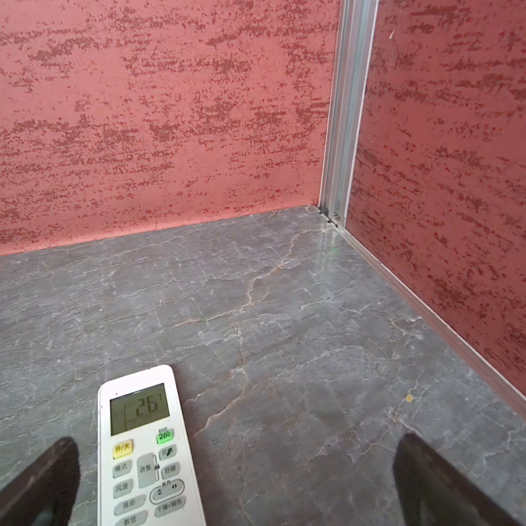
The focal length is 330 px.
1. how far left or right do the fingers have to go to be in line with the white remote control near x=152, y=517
4cm left
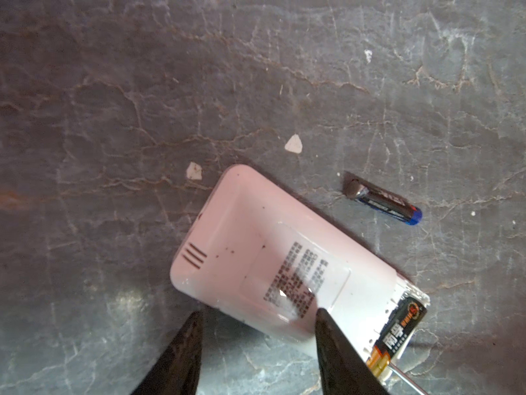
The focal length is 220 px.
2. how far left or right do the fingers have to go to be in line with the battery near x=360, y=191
5cm right
